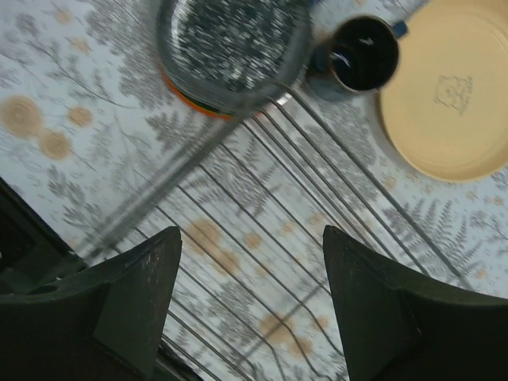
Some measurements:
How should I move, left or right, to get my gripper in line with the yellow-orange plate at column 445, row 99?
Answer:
Right!
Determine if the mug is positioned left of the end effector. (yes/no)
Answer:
No
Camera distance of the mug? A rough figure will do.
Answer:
32 centimetres from the camera.
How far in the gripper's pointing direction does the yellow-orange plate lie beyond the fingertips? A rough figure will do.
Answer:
About 23 centimetres along the axis.
